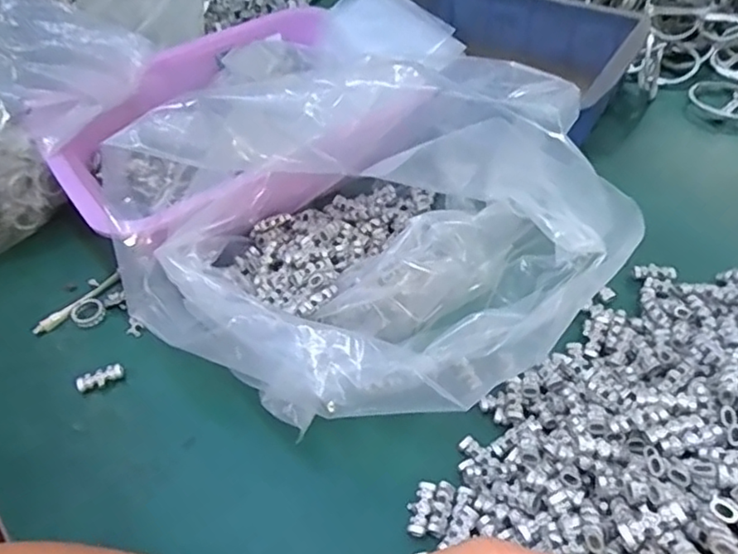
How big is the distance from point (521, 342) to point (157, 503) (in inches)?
9.63

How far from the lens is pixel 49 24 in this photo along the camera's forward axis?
468 millimetres

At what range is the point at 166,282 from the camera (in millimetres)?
395

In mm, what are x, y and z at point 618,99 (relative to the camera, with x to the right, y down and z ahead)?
(251, -179, 608)

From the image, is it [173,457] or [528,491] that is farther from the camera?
[173,457]

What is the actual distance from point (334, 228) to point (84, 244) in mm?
219

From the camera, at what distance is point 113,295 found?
46.2 centimetres

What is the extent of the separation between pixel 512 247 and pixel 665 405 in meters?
0.149

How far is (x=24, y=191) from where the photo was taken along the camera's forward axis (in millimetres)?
492

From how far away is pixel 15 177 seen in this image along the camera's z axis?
1.577ft

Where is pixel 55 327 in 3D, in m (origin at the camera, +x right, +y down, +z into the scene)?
(-0.233, 0.037, 0.449)

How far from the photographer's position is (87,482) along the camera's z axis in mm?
375

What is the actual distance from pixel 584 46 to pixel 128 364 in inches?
21.79

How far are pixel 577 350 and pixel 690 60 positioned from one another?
398 millimetres

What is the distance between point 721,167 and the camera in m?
0.562

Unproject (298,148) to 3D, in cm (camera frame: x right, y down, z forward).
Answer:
(-4.8, -8.8, 41.1)

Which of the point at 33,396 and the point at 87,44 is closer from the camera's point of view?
the point at 33,396

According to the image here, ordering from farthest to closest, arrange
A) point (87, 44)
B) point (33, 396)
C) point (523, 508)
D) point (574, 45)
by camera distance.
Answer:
point (574, 45) → point (87, 44) → point (33, 396) → point (523, 508)

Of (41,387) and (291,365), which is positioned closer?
(291,365)

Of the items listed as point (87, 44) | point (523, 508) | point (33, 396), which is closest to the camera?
point (523, 508)

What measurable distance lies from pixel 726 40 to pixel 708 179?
180mm

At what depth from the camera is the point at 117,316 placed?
459 millimetres

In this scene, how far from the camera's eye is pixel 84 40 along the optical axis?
0.469 metres
